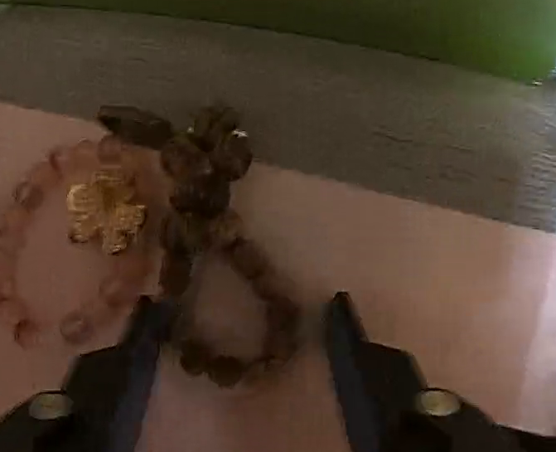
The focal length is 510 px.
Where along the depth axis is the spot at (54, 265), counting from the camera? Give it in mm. 134 millimetres
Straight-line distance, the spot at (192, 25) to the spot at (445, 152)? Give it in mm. 86 millimetres
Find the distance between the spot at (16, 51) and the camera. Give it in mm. 150 millimetres
